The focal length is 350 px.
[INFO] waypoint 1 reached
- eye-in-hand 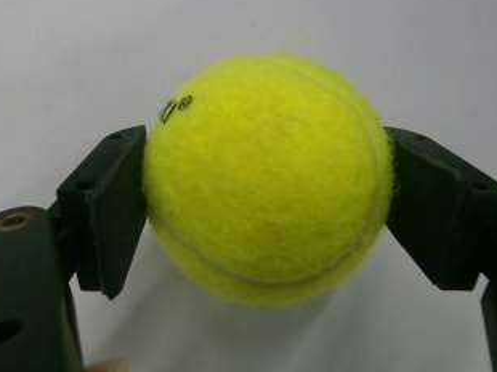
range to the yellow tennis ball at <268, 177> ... 0.08 metres
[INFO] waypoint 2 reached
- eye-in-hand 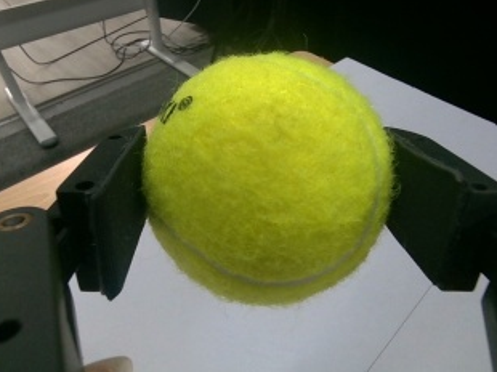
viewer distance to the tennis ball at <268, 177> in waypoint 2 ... 0.08 metres
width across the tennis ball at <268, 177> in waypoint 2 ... 0.07 metres
